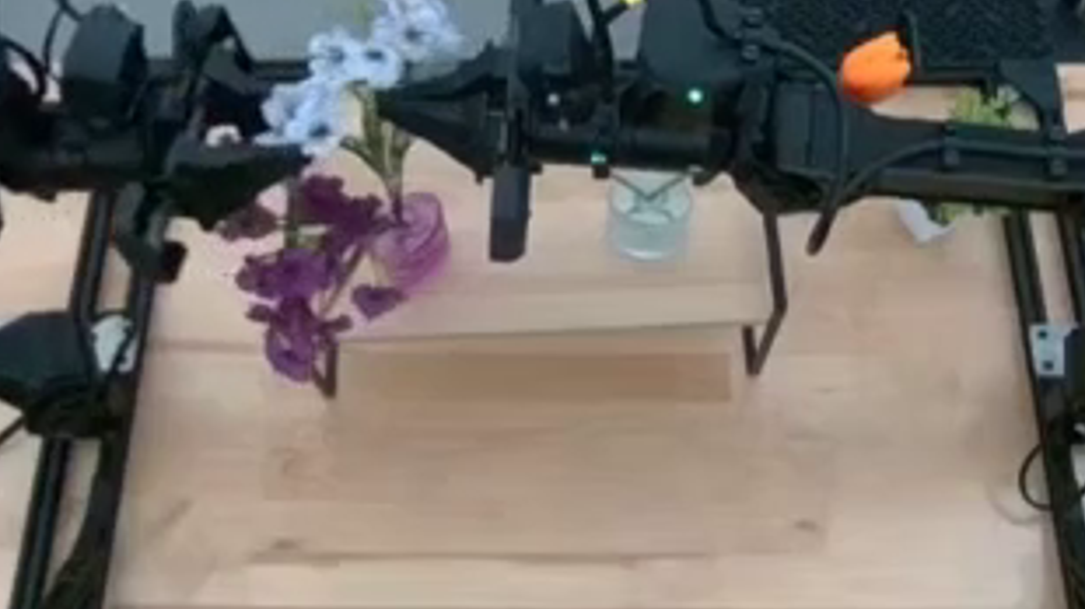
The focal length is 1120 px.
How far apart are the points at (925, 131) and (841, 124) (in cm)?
5.0
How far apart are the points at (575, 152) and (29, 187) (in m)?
0.334
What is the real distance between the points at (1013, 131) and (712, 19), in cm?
20.6
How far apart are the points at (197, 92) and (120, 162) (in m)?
0.063
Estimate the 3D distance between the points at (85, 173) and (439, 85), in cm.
21.7
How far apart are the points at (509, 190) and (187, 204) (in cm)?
18.6
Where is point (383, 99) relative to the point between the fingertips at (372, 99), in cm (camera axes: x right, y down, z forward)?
0.7, 0.1, -0.7
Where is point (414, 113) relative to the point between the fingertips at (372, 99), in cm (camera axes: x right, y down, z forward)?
2.6, 0.9, -0.7
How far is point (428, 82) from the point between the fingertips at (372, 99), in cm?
3.5
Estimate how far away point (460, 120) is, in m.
0.635
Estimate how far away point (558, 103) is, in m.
0.583
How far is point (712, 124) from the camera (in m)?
0.609
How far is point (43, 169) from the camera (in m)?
0.663
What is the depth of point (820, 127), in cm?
65.0
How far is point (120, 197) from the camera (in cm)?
60.7
